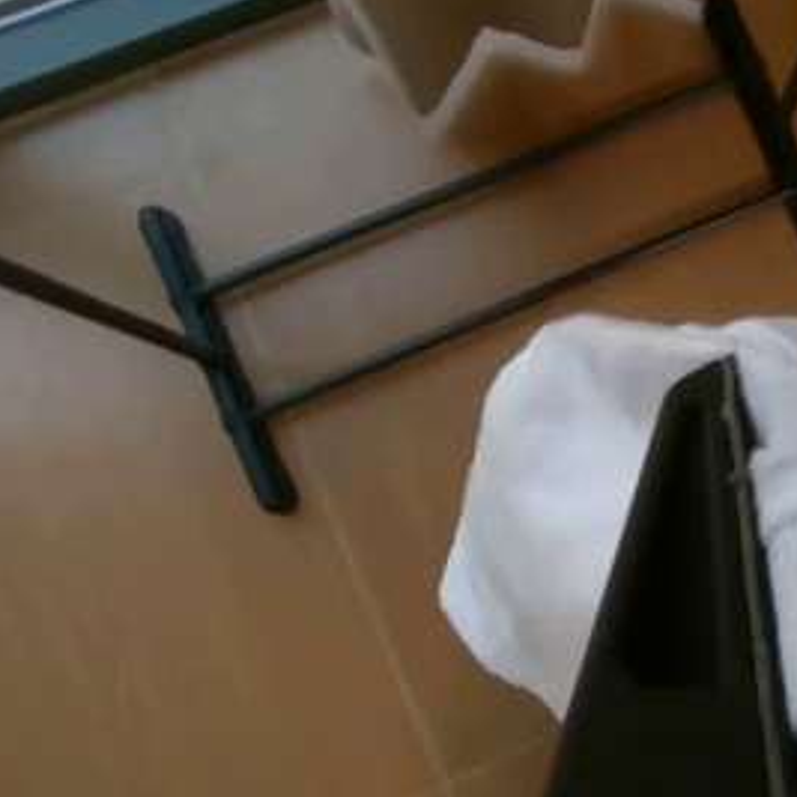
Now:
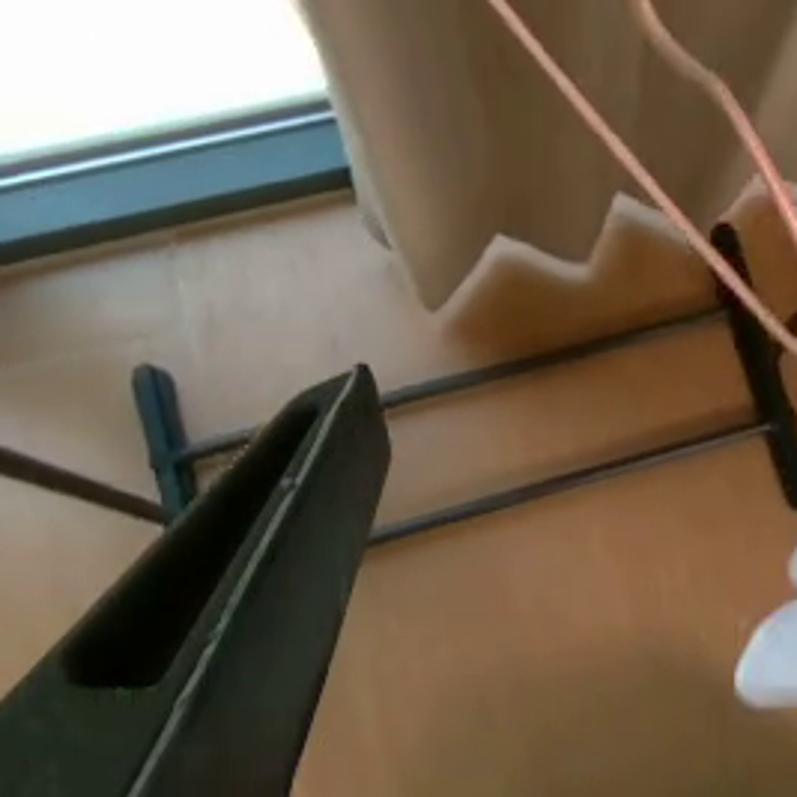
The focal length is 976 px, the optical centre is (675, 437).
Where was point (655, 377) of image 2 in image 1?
[664, 158]
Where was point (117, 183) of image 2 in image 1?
[85, 20]
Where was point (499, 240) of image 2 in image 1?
[487, 33]
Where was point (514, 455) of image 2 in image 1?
[531, 254]
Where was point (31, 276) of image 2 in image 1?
[21, 132]
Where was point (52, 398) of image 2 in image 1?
[65, 253]
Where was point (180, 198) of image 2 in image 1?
[151, 28]
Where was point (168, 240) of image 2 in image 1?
[149, 78]
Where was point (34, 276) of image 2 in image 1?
[24, 131]
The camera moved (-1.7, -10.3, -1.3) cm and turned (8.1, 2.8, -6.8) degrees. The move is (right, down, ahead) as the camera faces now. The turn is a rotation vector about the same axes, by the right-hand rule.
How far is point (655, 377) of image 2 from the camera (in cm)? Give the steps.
Same point in image 1: (664, 158)
Lens distortion: small
With the camera's turn undone = (664, 158) rotated by (-8.1, -2.8, 6.8) degrees = (641, 300)
Shift in y = 300 − 377 = -77 px
Pixels from centre = 300 − 437 = -137 px
Depth = (focal length × move down − pixels from centre × move ahead) / shift = (976 × (-10.3) − (-137) × (-1.3)) / (-77) = (-10052.8 − 178.1) / (-77) = -10230.9 / (-77) = 132.9 cm
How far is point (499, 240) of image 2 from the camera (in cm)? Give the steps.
Same point in image 1: (487, 33)
Lens distortion: small
With the camera's turn undone = (487, 33) rotated by (-8.1, -2.8, 6.8) degrees = (487, 162)
Shift in y = 162 − 240 = -78 px
Pixels from centre = 162 − 437 = -275 px
Depth = (focal length × move down − pixels from centre × move ahead) / shift = (976 × (-10.3) − (-275) × (-1.3)) / (-78) = (-10052.8 − 357.5) / (-78) = -10410.3 / (-78) = 133.5 cm
